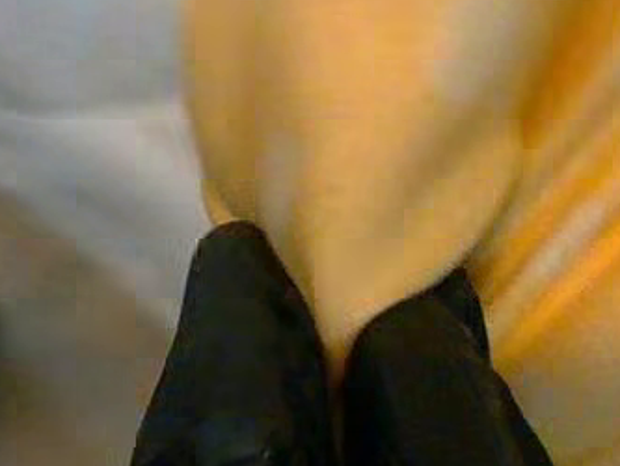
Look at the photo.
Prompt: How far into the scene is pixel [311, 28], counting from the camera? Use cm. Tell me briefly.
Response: Estimated at 7.0cm.

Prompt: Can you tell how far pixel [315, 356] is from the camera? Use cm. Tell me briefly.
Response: Around 6.7cm.

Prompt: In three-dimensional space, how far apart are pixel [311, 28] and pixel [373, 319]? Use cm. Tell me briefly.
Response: Straight line: 2.7cm.

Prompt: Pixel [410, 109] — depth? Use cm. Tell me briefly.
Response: Estimated at 6.8cm.

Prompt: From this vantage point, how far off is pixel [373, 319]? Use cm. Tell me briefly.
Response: Roughly 6.9cm from the viewpoint.

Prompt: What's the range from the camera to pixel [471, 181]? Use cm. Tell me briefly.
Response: 7.2cm or so.

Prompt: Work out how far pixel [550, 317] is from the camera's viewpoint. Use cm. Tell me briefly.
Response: 8.6cm.

